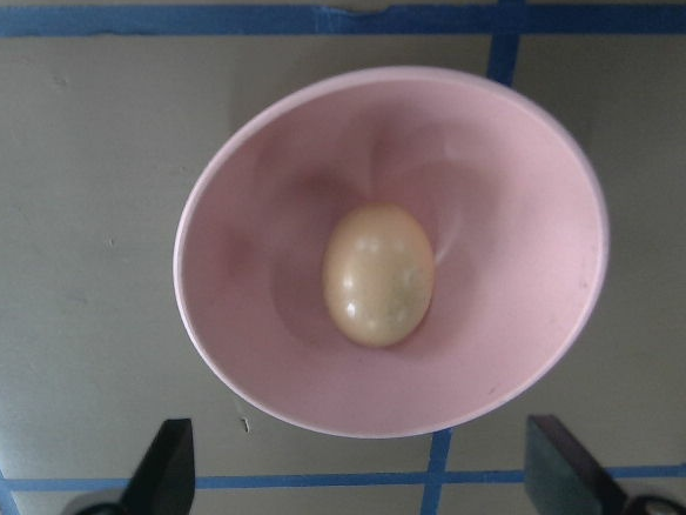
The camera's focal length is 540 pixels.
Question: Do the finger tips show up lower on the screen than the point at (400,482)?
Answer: no

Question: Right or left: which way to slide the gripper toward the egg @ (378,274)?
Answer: right

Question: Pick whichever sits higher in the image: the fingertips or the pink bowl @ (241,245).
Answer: the pink bowl @ (241,245)

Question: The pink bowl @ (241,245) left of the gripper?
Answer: yes

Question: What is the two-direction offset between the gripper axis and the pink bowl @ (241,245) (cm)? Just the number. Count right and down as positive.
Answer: [-3.9, -4.9]

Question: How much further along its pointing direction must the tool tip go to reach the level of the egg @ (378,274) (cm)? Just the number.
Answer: 3.6

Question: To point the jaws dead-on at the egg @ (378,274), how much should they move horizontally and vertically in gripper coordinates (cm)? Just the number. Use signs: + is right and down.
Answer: [1.1, -4.0]

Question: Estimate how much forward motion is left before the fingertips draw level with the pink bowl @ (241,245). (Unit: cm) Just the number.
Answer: 4.4

